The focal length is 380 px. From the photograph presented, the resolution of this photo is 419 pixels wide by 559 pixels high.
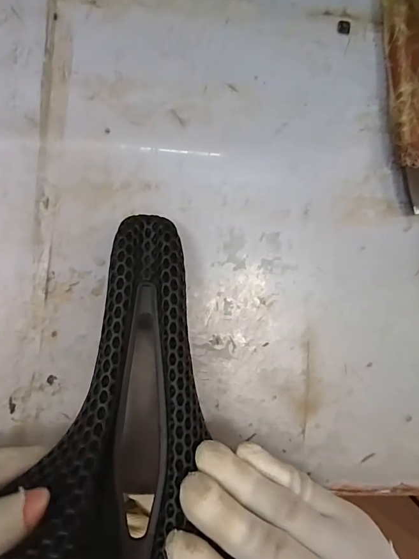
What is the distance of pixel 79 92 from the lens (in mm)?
239

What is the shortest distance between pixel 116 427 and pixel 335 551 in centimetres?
12.2

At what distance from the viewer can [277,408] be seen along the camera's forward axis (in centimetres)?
26.3

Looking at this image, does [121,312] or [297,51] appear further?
[297,51]

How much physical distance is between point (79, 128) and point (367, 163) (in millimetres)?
200

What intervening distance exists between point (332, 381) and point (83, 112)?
9.69 inches

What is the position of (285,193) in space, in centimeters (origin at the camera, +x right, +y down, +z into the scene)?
(5.2, -5.9, 26.8)

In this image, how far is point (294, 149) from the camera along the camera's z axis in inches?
10.59

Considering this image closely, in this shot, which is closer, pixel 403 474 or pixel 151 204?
pixel 151 204

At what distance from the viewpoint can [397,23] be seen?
0.266m

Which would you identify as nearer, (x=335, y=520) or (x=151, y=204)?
(x=335, y=520)

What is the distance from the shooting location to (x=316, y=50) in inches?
10.68

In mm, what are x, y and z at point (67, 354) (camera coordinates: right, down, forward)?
(-92, 48, 238)

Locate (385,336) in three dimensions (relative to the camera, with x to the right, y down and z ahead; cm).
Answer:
(12.5, 4.1, 28.0)

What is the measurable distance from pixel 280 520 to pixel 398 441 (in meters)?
0.131

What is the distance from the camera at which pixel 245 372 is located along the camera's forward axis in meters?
0.259

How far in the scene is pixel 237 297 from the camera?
10.18 inches

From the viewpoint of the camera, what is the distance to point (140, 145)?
245mm

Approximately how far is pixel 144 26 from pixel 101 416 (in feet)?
0.799

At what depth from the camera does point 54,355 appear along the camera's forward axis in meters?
0.236

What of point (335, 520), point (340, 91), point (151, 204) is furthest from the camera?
point (340, 91)

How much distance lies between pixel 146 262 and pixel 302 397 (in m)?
0.143

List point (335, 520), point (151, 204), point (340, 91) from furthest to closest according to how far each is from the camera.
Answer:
point (340, 91)
point (151, 204)
point (335, 520)
